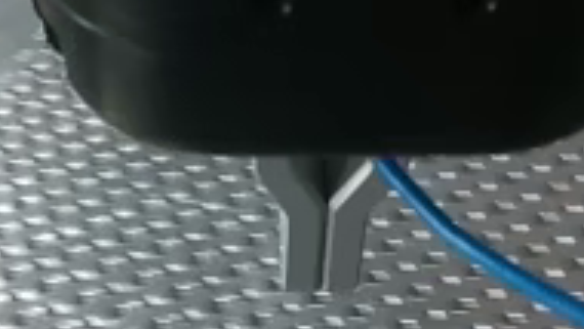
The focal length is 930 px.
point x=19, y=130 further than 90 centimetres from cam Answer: no
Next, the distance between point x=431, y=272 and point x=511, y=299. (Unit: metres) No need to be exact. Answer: approx. 0.04 metres
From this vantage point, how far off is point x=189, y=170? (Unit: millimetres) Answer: approx. 471 millimetres
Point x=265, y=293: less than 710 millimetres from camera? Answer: yes
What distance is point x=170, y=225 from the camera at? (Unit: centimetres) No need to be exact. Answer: approx. 45 centimetres
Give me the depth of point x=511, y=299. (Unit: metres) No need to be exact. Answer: approx. 0.40 metres
